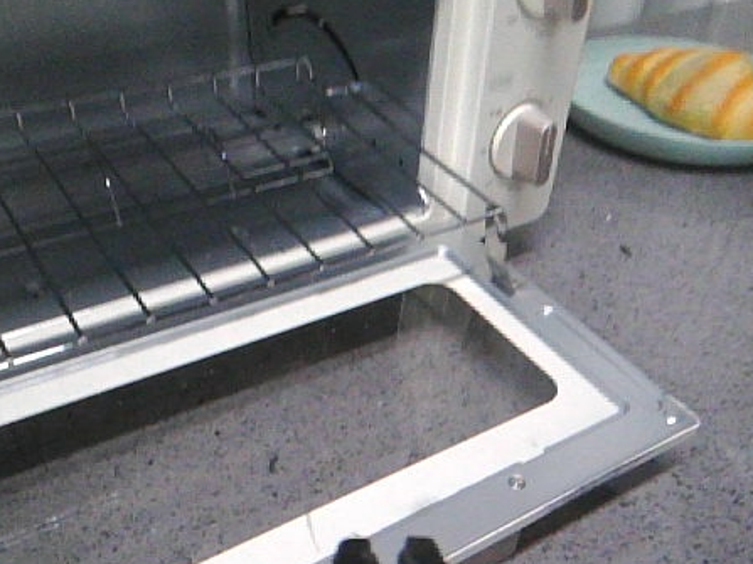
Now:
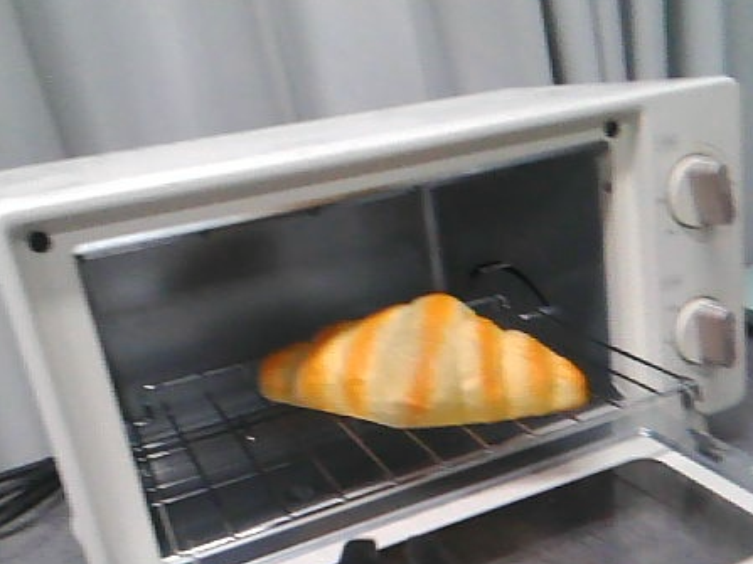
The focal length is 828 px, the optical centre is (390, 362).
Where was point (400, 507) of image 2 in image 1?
[159, 325]
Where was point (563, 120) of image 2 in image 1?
out of view
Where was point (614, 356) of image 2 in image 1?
[422, 163]
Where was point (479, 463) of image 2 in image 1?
[256, 276]
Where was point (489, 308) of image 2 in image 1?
[290, 75]
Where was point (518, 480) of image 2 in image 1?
[297, 302]
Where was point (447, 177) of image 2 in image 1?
out of view
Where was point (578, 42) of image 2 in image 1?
out of view
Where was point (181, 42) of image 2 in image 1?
out of view
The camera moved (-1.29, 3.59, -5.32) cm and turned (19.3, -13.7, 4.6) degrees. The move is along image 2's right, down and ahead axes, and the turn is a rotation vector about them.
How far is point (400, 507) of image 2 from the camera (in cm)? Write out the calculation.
Same point in image 1: (159, 325)
Lens distortion: small
Without the rotation = (159, 325) rotated by (-19.3, 13.7, -4.6) degrees = (368, 619)
Parallax in y = 619 - 507 = 112 px
Pixels from centre = 619 - 362 = 257 px
Depth = (focal length * move down - pixels from centre * move ahead) / parallax = (828 * 3.59 - 257 * (-5.32)) / 112 = (2972.52 - (-1367.24)) / 112 = 4339.76 / 112 = 38.7 cm
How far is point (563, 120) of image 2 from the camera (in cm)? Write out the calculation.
Same point in image 1: out of view, so can't triangulate
Depth by eye ≈ 37.2 cm
